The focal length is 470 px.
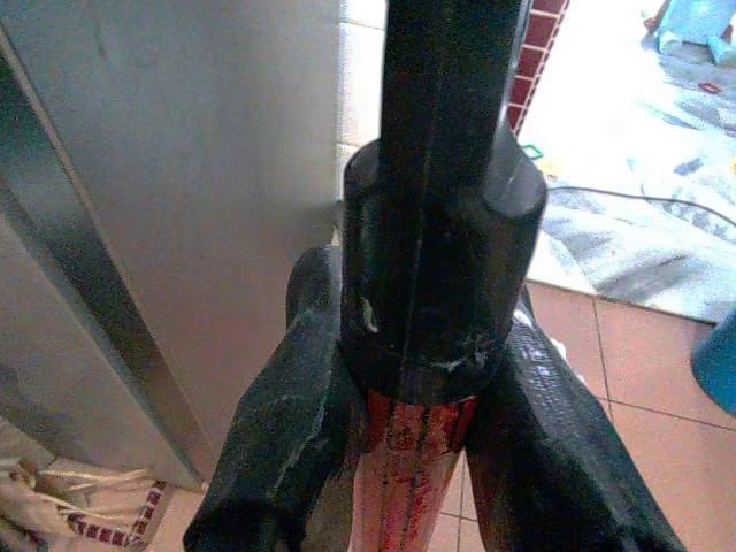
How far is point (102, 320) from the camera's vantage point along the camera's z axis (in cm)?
33.7

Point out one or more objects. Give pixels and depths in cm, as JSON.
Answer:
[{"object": "red handle", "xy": [405, 466], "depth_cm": 8.0}]

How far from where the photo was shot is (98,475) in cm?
70.8

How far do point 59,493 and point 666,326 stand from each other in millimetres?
1207

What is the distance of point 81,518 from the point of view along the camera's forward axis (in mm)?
681

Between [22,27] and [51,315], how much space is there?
20.6cm

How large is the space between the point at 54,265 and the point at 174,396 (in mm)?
201

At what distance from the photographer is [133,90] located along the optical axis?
0.270 meters

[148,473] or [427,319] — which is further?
[148,473]

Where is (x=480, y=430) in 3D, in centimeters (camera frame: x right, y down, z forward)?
(1.7, 2.5, 7.2)

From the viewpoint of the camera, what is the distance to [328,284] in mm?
84

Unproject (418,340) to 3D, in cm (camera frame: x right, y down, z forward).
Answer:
(0.6, 0.9, 5.9)

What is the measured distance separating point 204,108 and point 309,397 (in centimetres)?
34.9

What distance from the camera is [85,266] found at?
11.42 inches

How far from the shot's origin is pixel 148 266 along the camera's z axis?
1.097 ft

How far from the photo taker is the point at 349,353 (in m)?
0.067

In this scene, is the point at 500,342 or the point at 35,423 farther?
the point at 35,423

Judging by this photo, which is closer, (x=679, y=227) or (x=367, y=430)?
(x=367, y=430)
